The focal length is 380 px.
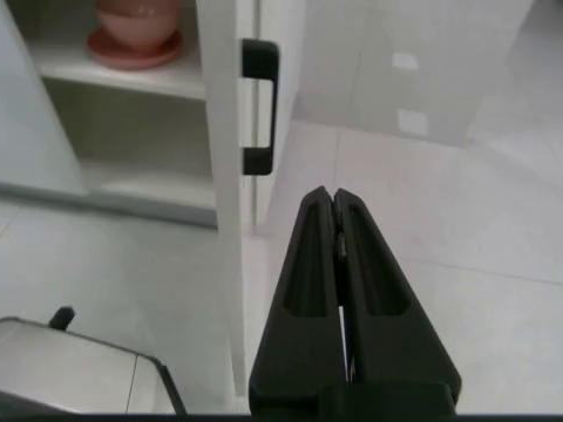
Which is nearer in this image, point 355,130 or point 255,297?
point 255,297

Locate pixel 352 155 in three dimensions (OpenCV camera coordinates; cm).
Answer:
(22.3, -17.3, 118.8)

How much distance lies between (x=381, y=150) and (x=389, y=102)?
0.178 metres

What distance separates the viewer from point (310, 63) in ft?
3.904

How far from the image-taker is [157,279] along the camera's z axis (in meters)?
0.883

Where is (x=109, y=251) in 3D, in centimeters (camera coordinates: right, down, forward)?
(-40.5, 9.7, 92.4)

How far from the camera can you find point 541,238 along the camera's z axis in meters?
1.011

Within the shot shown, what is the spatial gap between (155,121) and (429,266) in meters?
0.799

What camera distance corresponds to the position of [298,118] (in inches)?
52.10

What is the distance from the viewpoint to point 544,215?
1.063m

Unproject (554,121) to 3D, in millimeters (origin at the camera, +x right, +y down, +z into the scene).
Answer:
(1014, -334, 1347)

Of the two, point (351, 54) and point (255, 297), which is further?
point (351, 54)

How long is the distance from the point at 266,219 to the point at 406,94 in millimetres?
639

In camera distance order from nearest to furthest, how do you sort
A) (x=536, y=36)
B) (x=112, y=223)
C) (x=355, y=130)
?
1. (x=112, y=223)
2. (x=355, y=130)
3. (x=536, y=36)

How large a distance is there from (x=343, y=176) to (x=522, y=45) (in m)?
1.285

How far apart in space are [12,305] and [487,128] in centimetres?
146.4

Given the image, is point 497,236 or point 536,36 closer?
point 497,236

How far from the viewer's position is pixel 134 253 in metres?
0.921

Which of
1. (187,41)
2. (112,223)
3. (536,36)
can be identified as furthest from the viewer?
(536,36)

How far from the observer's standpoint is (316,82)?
1237 millimetres

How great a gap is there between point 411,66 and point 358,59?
16.4 centimetres

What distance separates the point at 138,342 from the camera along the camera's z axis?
792 mm

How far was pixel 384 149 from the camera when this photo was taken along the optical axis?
1.213m
